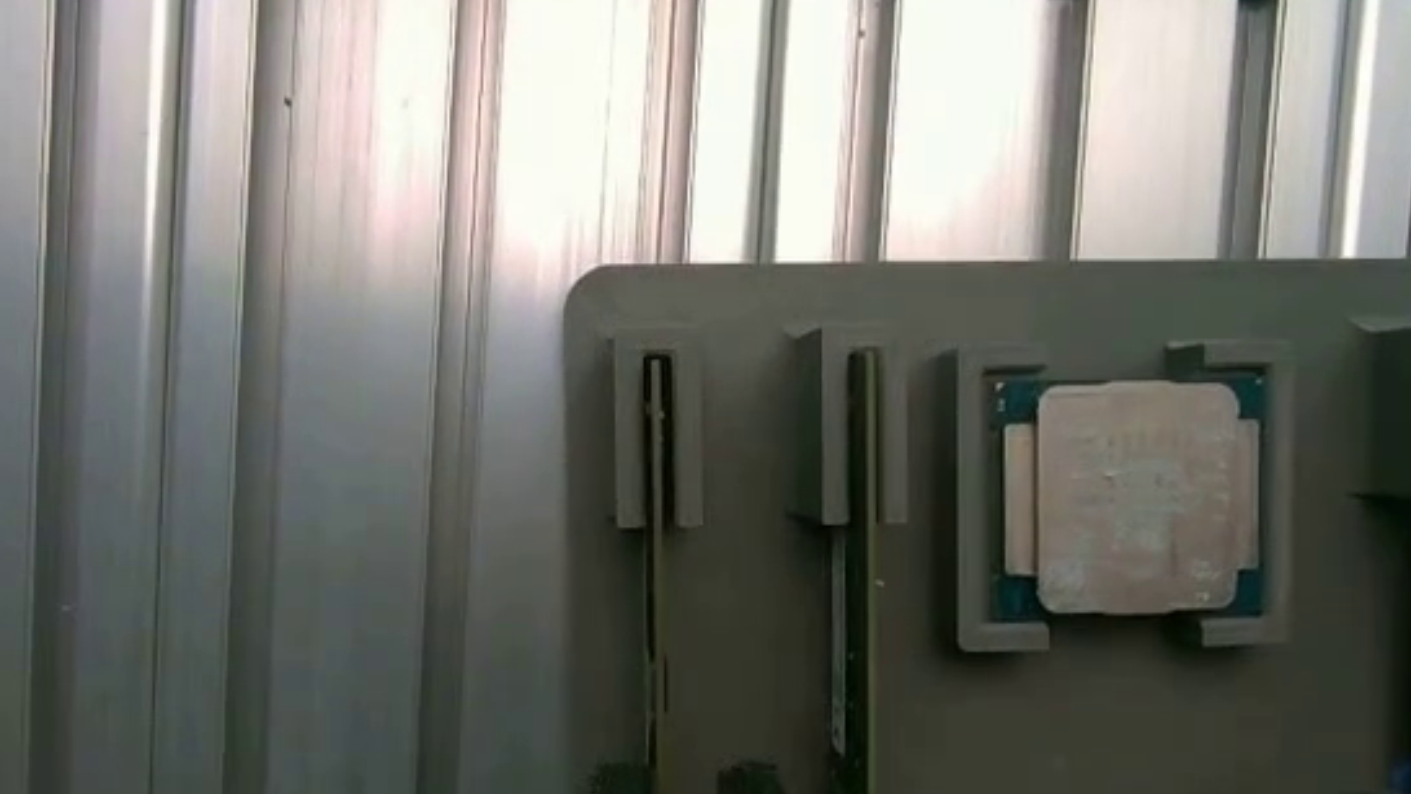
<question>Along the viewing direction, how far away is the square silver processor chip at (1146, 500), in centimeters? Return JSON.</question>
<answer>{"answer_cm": 18.9}</answer>
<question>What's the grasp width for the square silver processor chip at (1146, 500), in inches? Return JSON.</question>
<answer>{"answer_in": 1.7}</answer>
